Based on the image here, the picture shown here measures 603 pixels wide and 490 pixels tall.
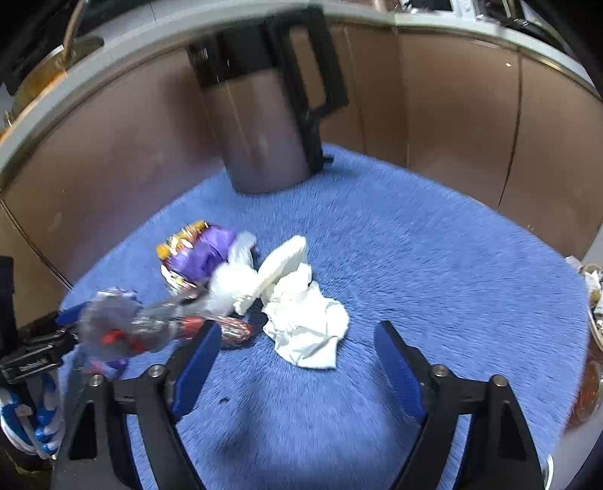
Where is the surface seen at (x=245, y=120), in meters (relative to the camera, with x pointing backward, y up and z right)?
(-0.247, 0.179, -0.065)

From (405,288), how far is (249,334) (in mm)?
124

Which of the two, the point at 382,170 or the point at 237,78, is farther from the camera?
the point at 382,170

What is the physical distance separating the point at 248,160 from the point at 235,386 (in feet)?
0.892

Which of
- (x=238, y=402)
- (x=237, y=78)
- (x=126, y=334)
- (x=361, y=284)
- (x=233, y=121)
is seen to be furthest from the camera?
(x=233, y=121)

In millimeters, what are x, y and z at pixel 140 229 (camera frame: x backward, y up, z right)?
(-340, 58, -278)

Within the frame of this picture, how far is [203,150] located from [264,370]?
1.318 ft

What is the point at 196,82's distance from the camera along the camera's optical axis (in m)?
0.293

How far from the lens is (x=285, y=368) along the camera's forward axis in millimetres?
149

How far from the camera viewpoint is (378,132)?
673mm

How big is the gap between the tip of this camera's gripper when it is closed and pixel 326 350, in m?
0.028

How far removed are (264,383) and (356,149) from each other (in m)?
0.699

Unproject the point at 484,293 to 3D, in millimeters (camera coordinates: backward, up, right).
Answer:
(-143, -25, 152)

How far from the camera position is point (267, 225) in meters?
0.256

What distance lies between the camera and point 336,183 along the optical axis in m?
0.283

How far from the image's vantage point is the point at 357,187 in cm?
26.7

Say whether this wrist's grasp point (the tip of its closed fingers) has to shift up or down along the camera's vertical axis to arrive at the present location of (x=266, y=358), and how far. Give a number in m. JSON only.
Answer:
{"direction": "down", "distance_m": 0.033}

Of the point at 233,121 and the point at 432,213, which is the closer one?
the point at 432,213

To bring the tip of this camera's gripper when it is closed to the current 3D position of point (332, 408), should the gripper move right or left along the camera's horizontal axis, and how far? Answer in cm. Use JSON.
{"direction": "right", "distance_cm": 2.1}

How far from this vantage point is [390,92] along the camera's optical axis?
23.71 inches

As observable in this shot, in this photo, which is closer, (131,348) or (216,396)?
(131,348)

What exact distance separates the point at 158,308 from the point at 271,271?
3.36 inches

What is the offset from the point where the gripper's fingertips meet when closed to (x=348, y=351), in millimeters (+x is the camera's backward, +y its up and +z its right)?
(-18, -24, 33)

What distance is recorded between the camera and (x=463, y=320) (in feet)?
0.445

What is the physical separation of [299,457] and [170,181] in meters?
0.449

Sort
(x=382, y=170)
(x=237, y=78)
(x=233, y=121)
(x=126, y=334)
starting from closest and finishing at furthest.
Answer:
(x=126, y=334) → (x=237, y=78) → (x=233, y=121) → (x=382, y=170)

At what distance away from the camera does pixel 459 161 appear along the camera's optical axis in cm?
66.8
